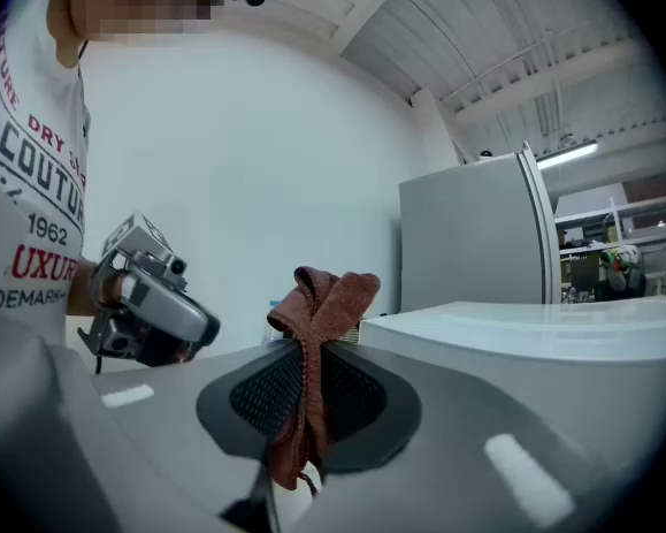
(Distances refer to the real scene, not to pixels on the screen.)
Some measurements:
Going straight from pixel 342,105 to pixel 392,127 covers 0.455 meters.
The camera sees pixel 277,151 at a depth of 0.567 meters.
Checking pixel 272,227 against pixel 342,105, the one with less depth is pixel 272,227.
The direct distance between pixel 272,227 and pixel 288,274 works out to 0.170 meters.
